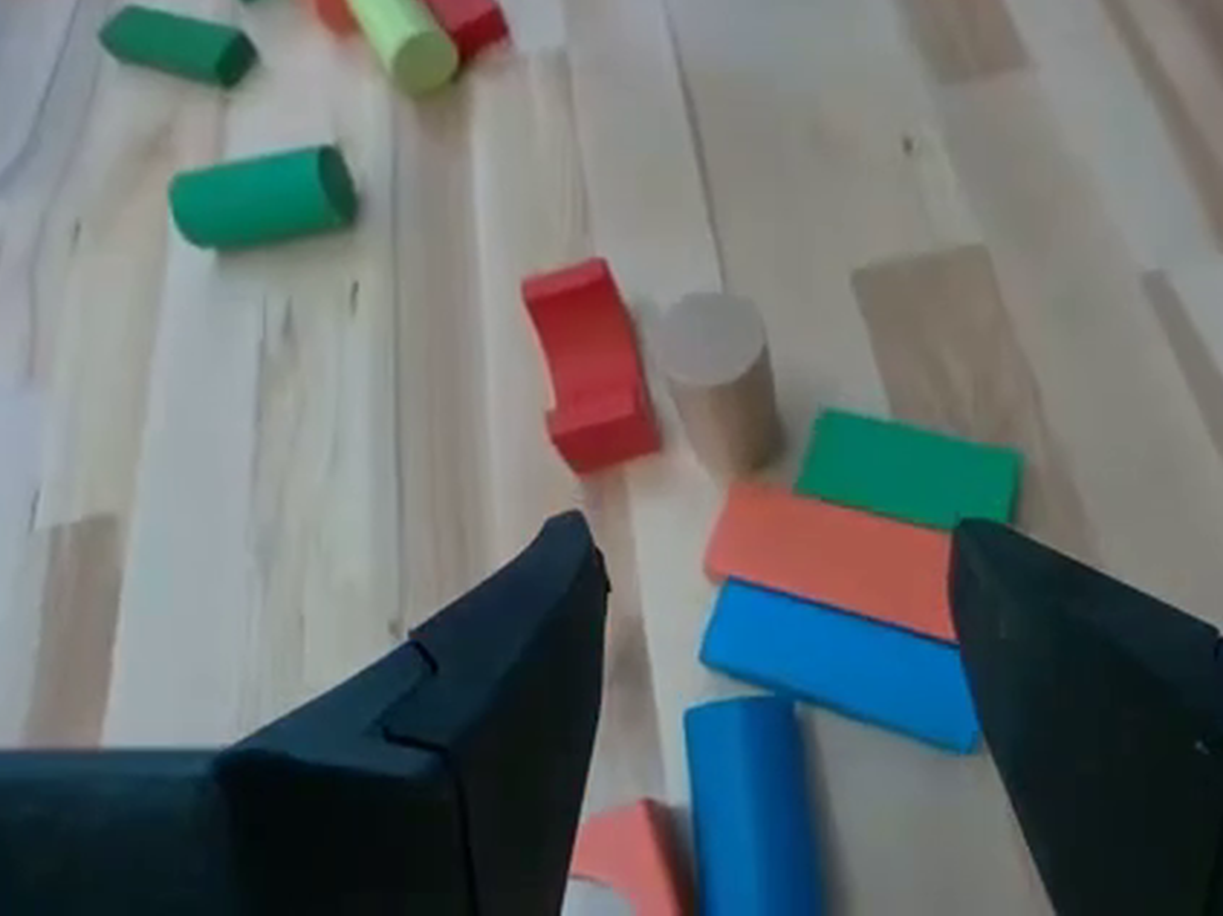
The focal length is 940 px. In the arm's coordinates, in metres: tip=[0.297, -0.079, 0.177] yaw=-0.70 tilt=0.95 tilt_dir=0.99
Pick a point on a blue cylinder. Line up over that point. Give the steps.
Blue cylinder: pixel (744, 798)
Going straight down, the gripper lands at: (837, 826)
Gap right in the image ≈ -0.021 m
Gap up in the image ≈ 0.002 m
Image right, in the arm's axes = (cos(yaw), sin(yaw)) = (cos(-0.70), sin(-0.70)) = (0.765, -0.644)
Image up, in the arm's axes = (-sin(yaw), cos(yaw)) = (0.644, 0.765)
Move = gap right × image right + gap up × image up = -0.021 × (0.765, -0.644) + 0.002 × (0.644, 0.765) = (-0.015, 0.015) m
New position = tip + move = (0.297, -0.079) + (-0.015, 0.015) = (0.282, -0.064) m
Length of the move = √((-0.015)² + 0.015²) = 0.021 m
Lined up already (within 0.02 m)? 0.021 ≥ 0.02, so no
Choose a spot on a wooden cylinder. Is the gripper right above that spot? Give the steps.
Wooden cylinder: pixel (718, 379)
Going straight down, the gripper lands at: (837, 826)
Gap right in the image ≈ -0.020 m
Gap up in the image ≈ 0.097 m
Image right, in the arm's axes = (cos(yaw), sin(yaw)) = (cos(-0.70), sin(-0.70)) = (0.765, -0.644)
Image up, in the arm's axes = (-sin(yaw), cos(yaw)) = (0.644, 0.765)
Move = gap right × image right + gap up × image up = -0.020 × (0.765, -0.644) + 0.097 × (0.644, 0.765) = (0.047, 0.087) m
New position = tip + move = (0.297, -0.079) + (0.047, 0.087) = (0.344, 0.008) m
Length of the move = √(0.047² + 0.087²) = 0.099 m
Lined up (within 0.02 m)? 0.099 ≥ 0.02, so no
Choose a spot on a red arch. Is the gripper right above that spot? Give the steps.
Red arch: pixel (588, 365)
Going straight down, the gripper lands at: (837, 826)
Gap right in the image ≈ -0.070 m
Gap up in the image ≈ 0.139 m
Image right, in the arm's axes = (cos(yaw), sin(yaw)) = (cos(-0.70), sin(-0.70)) = (0.765, -0.644)
Image up, in the arm's axes = (-sin(yaw), cos(yaw)) = (0.644, 0.765)
Move = gap right × image right + gap up × image up = -0.070 × (0.765, -0.644) + 0.139 × (0.644, 0.765) = (0.036, 0.151) m
New position = tip + move = (0.297, -0.079) + (0.036, 0.151) = (0.333, 0.072) m
Length of the move = √(0.036² + 0.151²) = 0.155 m
Lined up (within 0.02 m)? 0.155 ≥ 0.02, so no
